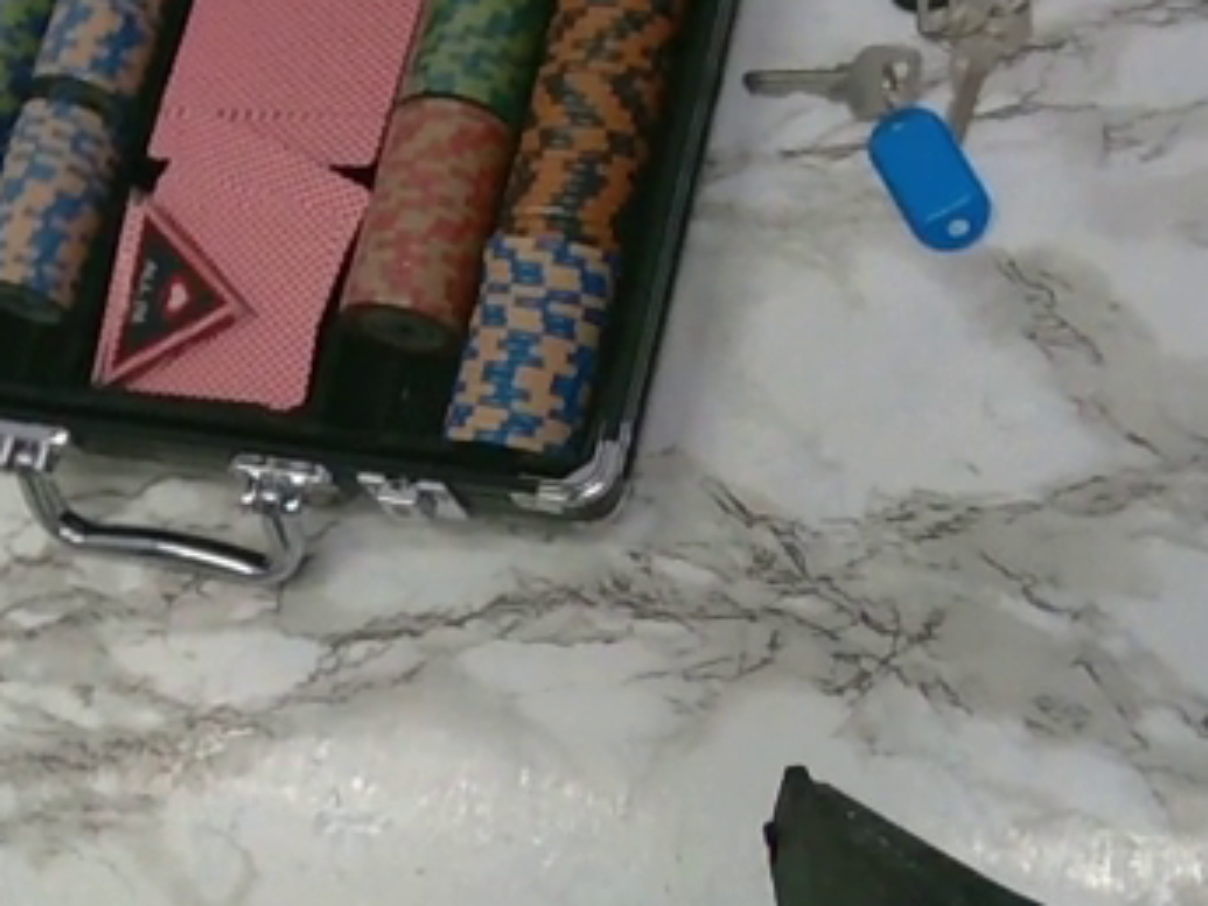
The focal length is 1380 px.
Is the 0.038 meters finger gap wide enough to fit the blue tag?
Answer:
Yes.
what's the camera-frame offset from the small silver key near (880, 82) to the blue tag near (919, 155) (left/right, up/down, forward/back)? Measure in m. Use signs: + is left and down and forward.
Answer:
[-0.008, +0.026, -0.011]
